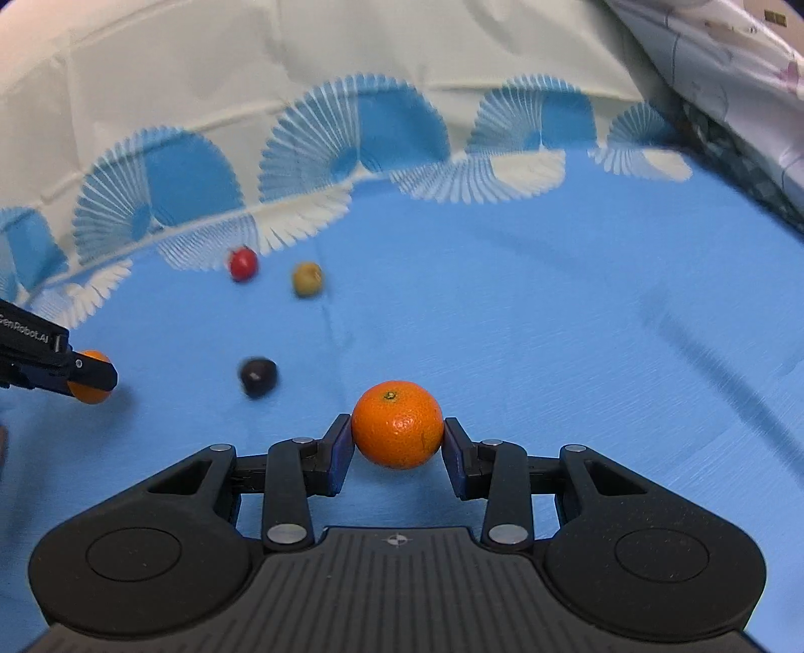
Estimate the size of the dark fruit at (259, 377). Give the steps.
Real size ≈ 2.5 cm
Opposite edges: (253, 358), (266, 396)
Apparent size = √((266 − 253)² + (396 − 358)²) = 40 px
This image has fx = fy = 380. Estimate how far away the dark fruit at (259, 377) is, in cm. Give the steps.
Depth = focal length × real size ÷ apparent size = 380 × 2.5 ÷ 40 = 23.8 cm
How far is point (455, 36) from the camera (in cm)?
40.2
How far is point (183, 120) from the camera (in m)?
0.37
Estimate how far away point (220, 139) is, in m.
0.40
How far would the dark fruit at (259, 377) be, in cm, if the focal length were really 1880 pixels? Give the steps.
Depth = focal length × real size ÷ apparent size = 1880 × 2.5 ÷ 40 = 117.5 cm
